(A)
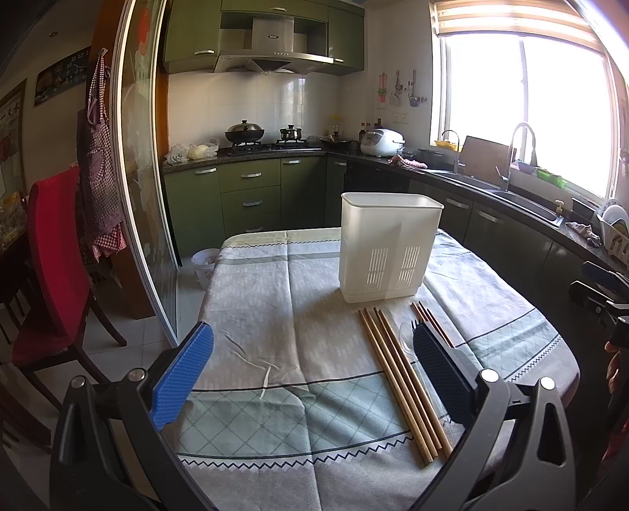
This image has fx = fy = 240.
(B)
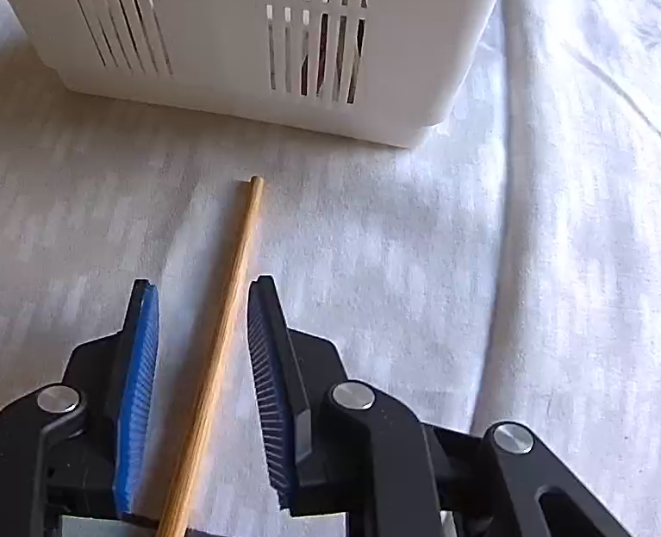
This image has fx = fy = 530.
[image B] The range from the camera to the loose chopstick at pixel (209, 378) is 14 cm.
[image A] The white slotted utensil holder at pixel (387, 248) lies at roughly 32 cm from the camera.
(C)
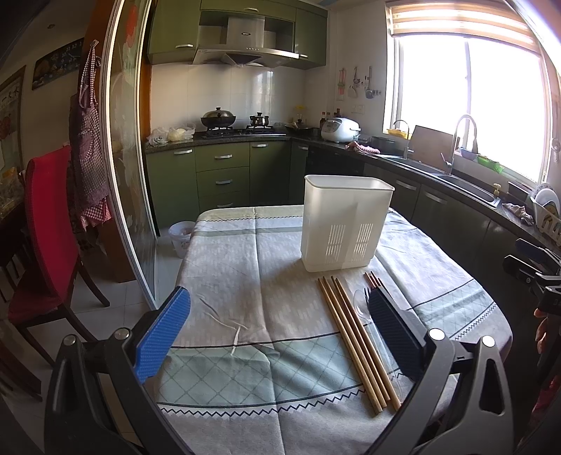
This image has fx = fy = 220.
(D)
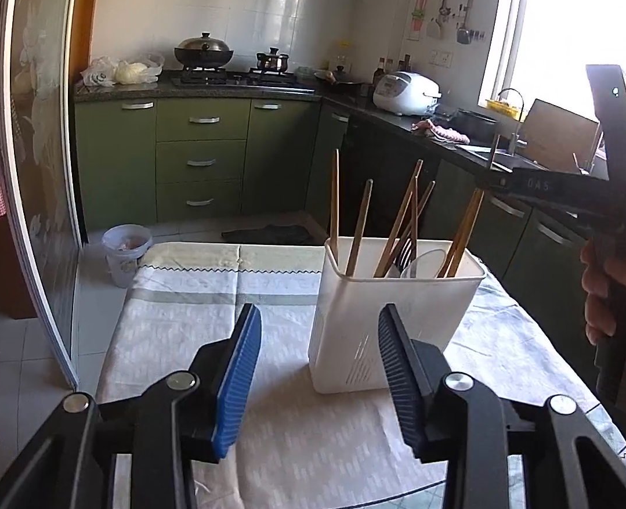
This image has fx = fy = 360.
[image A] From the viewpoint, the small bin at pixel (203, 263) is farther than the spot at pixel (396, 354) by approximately 126 cm.
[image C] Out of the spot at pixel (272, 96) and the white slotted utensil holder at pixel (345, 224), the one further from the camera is the spot at pixel (272, 96).
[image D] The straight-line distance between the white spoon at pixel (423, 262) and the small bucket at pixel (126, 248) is 149 cm.
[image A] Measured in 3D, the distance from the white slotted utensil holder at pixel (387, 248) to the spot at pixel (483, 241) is 83 cm.
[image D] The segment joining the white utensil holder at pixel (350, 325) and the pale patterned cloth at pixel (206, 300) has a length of 23 cm.
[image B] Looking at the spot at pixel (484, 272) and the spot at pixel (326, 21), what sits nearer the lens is the spot at pixel (326, 21).
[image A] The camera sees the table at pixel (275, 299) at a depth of 37 cm.
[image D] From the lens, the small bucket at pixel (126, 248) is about 148 cm away.
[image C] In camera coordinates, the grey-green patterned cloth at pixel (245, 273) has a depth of 36 cm.
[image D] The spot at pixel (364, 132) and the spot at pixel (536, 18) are 111 cm apart.
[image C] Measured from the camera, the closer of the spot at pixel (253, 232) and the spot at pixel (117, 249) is the spot at pixel (253, 232).
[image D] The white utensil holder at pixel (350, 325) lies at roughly 29 cm from the camera.
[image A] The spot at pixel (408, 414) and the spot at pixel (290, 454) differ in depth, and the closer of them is the spot at pixel (290, 454).
